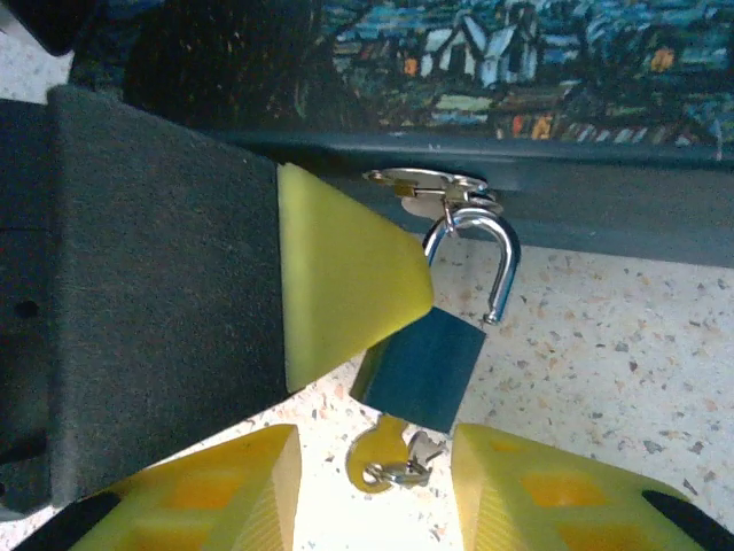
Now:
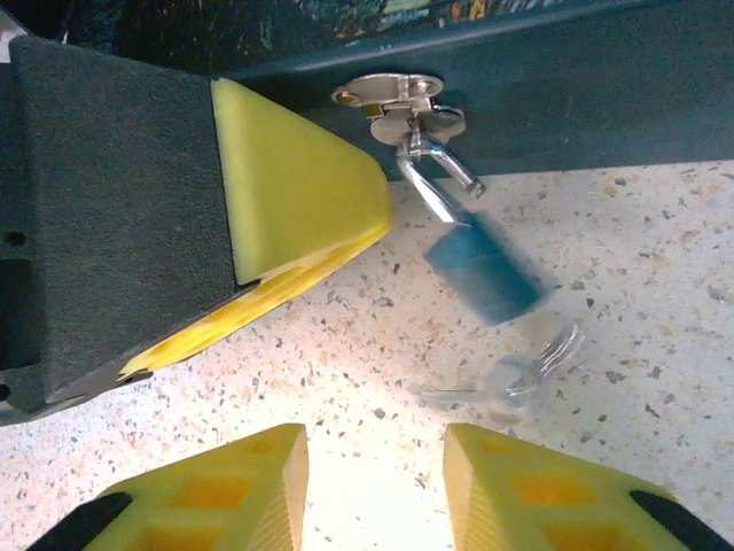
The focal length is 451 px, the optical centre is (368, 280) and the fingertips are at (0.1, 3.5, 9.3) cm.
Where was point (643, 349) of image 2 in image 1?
[686, 421]
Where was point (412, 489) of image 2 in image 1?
[426, 540]
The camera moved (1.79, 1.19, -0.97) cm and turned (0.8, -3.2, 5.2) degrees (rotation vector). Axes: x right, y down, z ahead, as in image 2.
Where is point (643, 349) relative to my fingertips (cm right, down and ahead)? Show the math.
Match in image 1: (686, 421)
Lens distortion: small
With the camera's turn undone = (686, 421) rotated by (-0.8, 3.2, -5.2) degrees = (739, 402)
Parallax in x = 739 - 643 = 96 px
Pixels from centre = 739 - 368 = 371 px
Depth = (focal length × move right - pixels from centre × move ahead) / parallax = (451 × 1.79 - 371 × (-0.97)) / 96 = (807.29 - (-359.87)) / 96 = 1167.16 / 96 = 12.2 cm
Right of the camera = (x - centre x) × depth / focal length = (643 - 368) × 12.2 / 451 = 7.4 cm
Down from the camera = (y - centre y) × depth / focal length = (349 - 280) × 12.2 / 451 = 1.9 cm
Offset = (right, down, depth) - fingertips = (7.4, 1.9, 12.2) - (0.1, 3.5, 9.3) = (7.3, -1.6, 2.9) cm
Would closing now pinch that exact spot? no
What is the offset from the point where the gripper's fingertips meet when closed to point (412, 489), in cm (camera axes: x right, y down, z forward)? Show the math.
Match in image 1: (426, 540)
Lens distortion: small
With the camera's turn undone = (426, 540) rotated by (-0.8, 3.2, -5.2) degrees = (477, 544)
Parallax in x = 477 - 412 = 65 px
Pixels from centre = 477 - 368 = 109 px
Depth = (focal length × move right - pixels from centre × move ahead) / parallax = (451 × 1.79 - 109 × (-0.97)) / 65 = (807.29 - (-105.73)) / 65 = 913.02 / 65 = 14.0 cm
Right of the camera = (x - centre x) × depth / focal length = (412 - 368) × 14.0 / 451 = 1.4 cm
Down from the camera = (y - centre y) × depth / focal length = (489 - 280) × 14.0 / 451 = 6.5 cm
Offset = (right, down, depth) - fingertips = (1.4, 6.5, 14.0) - (0.1, 3.5, 9.3) = (1.3, 3.0, 4.7) cm
Would closing now pinch that exact spot? no
